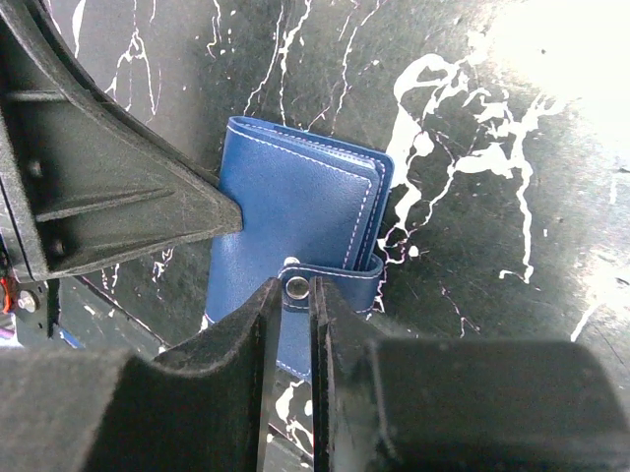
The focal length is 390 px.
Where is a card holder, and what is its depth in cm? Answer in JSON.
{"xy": [309, 192], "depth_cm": 15.5}
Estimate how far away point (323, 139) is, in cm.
15.9
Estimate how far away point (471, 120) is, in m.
0.136
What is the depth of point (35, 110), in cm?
12.6
